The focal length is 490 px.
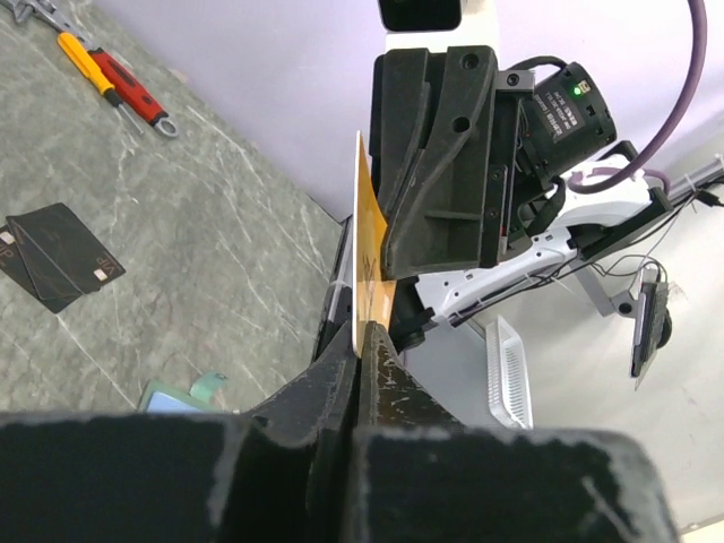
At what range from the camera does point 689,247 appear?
42.54 inches

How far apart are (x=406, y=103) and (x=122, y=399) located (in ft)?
1.22

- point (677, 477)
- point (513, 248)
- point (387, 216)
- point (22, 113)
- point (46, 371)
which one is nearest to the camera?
point (387, 216)

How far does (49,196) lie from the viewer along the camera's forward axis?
19.19 inches

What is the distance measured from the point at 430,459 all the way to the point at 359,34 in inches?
30.09

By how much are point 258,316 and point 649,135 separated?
0.68m

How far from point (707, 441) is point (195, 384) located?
1.87 m

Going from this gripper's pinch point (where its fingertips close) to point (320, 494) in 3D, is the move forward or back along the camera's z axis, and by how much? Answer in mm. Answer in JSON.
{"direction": "back", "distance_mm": 96}

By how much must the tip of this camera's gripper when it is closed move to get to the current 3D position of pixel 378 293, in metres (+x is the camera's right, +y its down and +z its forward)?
(0.004, -0.011, 0.012)

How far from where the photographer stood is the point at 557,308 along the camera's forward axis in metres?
1.24

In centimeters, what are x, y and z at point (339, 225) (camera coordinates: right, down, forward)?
(-3.7, -8.1, 86.9)

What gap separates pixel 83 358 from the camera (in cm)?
43.3

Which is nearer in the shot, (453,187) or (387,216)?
(387,216)

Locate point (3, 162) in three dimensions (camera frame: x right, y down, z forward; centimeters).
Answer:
(-33.5, -10.2, 47.1)

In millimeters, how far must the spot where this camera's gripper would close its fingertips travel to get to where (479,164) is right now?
111

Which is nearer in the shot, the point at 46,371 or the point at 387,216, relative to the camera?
the point at 387,216

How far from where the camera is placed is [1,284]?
0.42 m

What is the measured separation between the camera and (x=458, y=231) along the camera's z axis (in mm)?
226

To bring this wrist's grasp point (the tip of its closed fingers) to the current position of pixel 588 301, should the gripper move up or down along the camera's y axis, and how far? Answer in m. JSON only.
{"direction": "down", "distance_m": 0.041}

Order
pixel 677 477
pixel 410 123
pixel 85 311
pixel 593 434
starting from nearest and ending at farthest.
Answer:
pixel 593 434
pixel 410 123
pixel 85 311
pixel 677 477

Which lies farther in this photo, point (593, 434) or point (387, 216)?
point (387, 216)

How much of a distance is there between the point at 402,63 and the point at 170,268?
1.341 feet

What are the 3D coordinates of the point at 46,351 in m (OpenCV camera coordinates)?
(-0.261, 0.066, 0.414)

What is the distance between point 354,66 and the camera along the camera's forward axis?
0.74 m

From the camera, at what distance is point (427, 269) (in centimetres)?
19.6

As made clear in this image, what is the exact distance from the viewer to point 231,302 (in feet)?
1.94

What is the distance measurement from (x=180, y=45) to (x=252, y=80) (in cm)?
11.5
